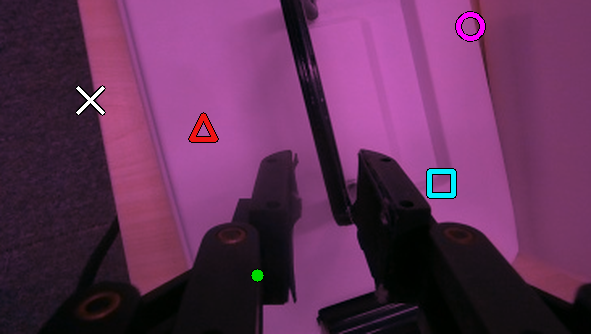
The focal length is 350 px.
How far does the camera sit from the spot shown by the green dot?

6.1 cm

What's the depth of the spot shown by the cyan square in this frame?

19.4 cm

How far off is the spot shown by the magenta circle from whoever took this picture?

19.6 cm

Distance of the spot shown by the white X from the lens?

77.2 cm

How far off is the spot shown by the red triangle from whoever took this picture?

17.2 cm

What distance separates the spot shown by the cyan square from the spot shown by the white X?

80.7 cm

